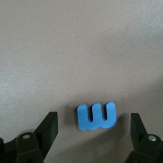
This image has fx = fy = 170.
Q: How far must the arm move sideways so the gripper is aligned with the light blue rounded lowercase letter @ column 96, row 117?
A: 0.3 cm right
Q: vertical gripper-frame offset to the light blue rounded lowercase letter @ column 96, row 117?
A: 0.9 cm up
